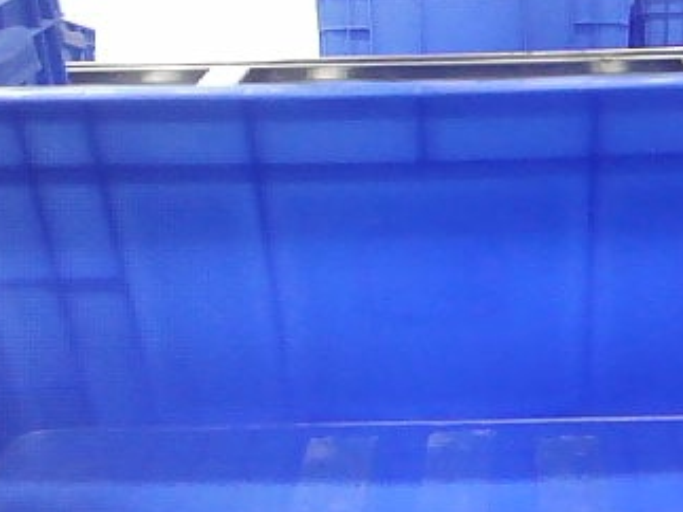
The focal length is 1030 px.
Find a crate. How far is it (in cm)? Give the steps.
Location: (544, 1)
Opposite edges: (319, 10), (629, 2)
Span in pixels = sqrt((629 - 319)^2 + (10 - 2)^2) = 310 px
True span ≈ 35.9 cm
Distance from the camera = focal length * true span / span in pixels = 1030 * 35.9 / 310 = 119.3 cm
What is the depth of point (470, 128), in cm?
40.5
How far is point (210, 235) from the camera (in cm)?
42.9
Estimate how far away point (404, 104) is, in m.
0.401
